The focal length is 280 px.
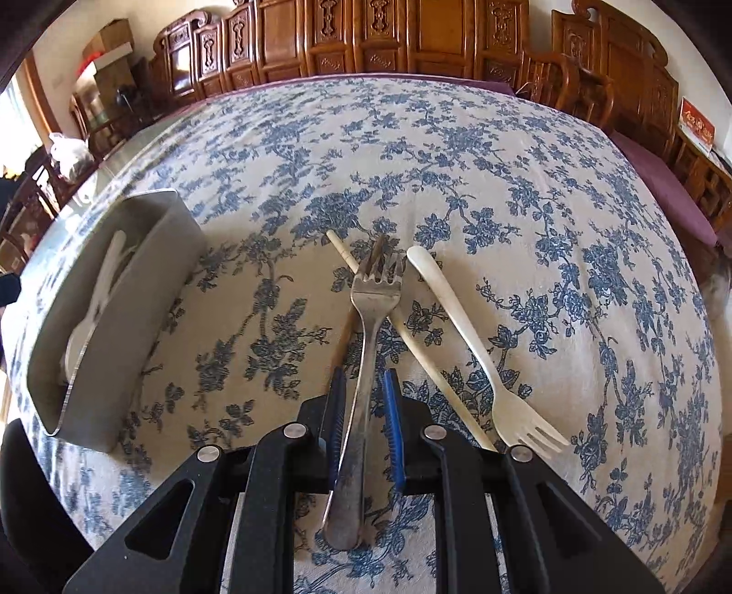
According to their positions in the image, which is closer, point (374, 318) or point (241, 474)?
point (241, 474)

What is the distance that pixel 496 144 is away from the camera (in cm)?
26.6

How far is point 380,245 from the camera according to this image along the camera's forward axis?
0.185 m

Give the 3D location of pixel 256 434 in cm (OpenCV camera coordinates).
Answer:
(-5.8, 6.7, 13.3)

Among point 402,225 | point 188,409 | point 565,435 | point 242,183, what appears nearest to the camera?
point 565,435

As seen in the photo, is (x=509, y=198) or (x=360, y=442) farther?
(x=509, y=198)

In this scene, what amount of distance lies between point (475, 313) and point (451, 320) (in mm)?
16

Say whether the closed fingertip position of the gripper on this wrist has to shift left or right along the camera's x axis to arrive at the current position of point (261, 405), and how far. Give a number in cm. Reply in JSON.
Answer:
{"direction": "left", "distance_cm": 5.7}

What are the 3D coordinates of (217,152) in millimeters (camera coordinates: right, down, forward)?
(-204, -218, 311)

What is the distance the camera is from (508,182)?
224 millimetres

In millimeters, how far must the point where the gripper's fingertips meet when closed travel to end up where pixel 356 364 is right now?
22

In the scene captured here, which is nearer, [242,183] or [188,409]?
[188,409]

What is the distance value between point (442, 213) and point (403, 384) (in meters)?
0.135

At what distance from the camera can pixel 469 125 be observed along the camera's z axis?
0.293m

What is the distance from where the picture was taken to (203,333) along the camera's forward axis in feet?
0.547

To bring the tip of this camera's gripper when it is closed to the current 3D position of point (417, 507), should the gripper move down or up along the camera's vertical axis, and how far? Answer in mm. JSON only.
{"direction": "down", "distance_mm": 59}

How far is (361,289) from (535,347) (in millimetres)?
109

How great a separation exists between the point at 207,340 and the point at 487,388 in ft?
0.563

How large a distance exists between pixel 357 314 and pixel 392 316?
2.1 centimetres

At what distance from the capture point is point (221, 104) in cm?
48.3

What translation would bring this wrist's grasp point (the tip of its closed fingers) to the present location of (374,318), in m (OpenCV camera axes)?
(0.004, -0.031, 0.020)

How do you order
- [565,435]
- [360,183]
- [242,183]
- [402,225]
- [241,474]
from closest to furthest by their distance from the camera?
[241,474], [565,435], [402,225], [360,183], [242,183]

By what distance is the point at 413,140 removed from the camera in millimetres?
272

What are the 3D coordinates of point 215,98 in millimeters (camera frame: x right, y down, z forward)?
(-774, -1098, 1010)

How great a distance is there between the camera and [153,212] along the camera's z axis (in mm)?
201

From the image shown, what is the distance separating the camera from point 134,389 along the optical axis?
14.6 centimetres

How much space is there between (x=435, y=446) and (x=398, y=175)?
228 millimetres
